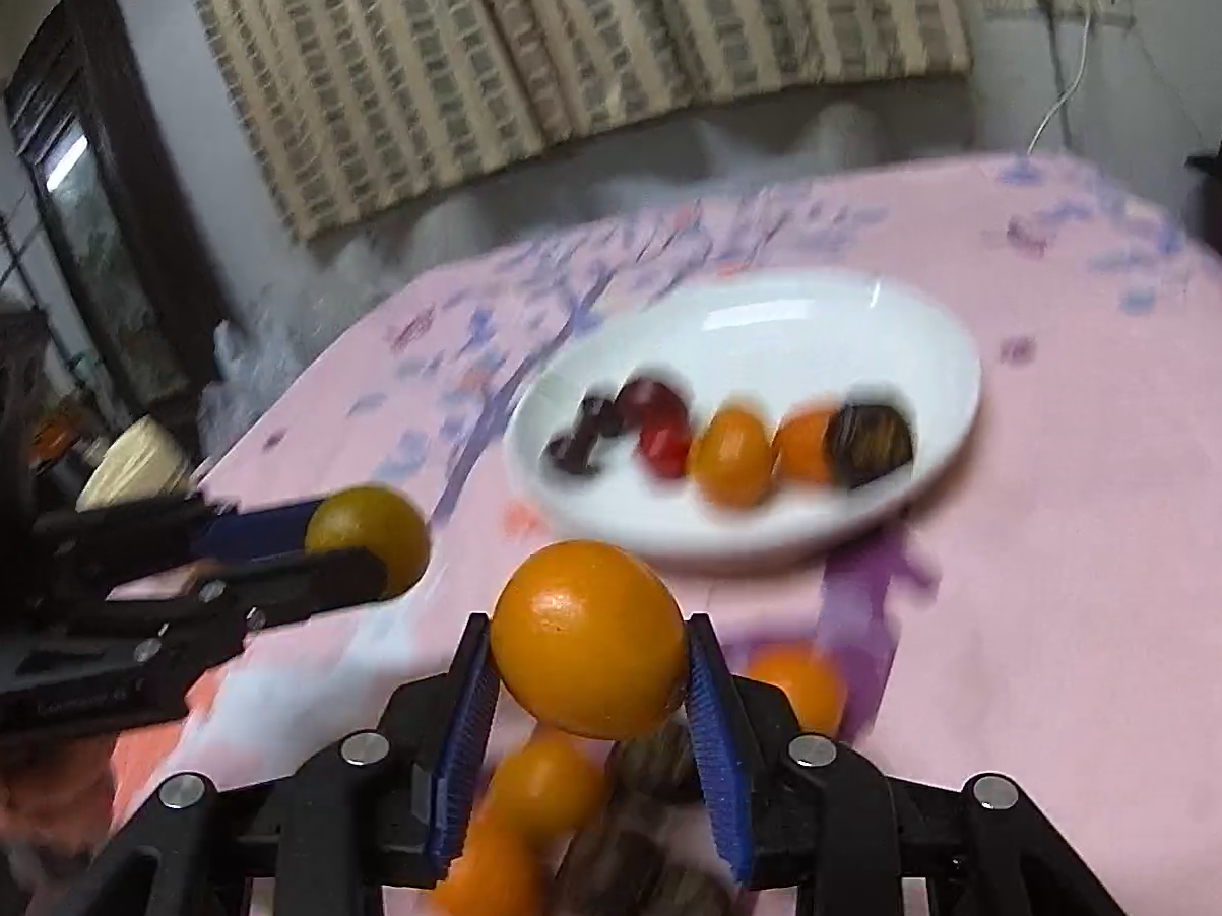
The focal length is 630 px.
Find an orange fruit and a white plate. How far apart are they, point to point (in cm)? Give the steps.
Orange fruit: at (589, 651), depth: about 9.9 cm
White plate: at (781, 339), depth: about 38.6 cm
Gap in the image plane: about 17.0 cm
Depth gap = 38.6 - 9.9 = 28.7 cm
Total distance = sqrt(gap in the image plane^2 + depth gap^2) = sqrt(17.0^2 + 28.7^2) = 33.4 cm
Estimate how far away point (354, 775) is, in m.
0.071
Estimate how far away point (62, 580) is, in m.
0.149
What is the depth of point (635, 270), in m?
0.569
